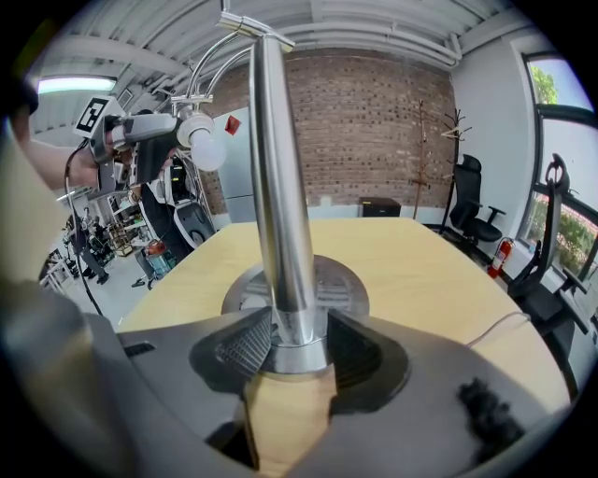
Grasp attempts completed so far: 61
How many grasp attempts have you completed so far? 61 grasp attempts
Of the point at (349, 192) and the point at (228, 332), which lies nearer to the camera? the point at (228, 332)
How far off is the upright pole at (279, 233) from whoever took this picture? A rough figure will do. 87 mm
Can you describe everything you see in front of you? My gripper is closed around a shiny metal post with a round base, which stands on a light wooden table. A light bulb hangs from a fitting at the upper left, near another handheld device and someone's arm. Behind the table are a brick wall, black office chairs, a red fire extinguisher and windows on the right.
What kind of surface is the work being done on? It is a light-coloured wooden table.
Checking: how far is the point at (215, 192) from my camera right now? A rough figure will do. 2019 mm
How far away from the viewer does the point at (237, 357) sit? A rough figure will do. 66 mm
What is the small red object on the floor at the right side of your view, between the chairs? It is a fire extinguisher.
